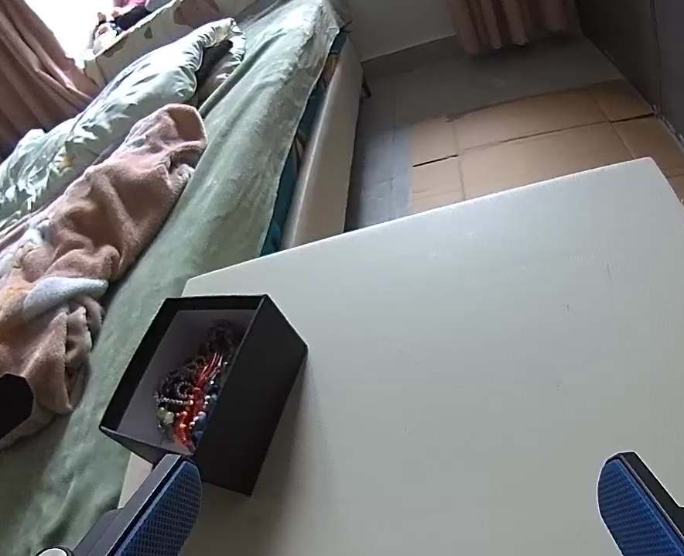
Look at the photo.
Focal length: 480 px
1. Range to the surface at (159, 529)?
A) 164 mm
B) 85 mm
B
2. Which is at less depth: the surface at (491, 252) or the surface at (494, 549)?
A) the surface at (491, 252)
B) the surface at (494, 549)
B
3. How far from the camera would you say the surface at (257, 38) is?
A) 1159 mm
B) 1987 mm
A
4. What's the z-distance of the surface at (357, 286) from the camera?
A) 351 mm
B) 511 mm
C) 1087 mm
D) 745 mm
A
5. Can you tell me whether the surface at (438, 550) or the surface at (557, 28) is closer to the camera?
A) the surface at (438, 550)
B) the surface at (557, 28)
A
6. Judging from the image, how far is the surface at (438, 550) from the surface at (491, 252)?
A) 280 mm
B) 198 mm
B
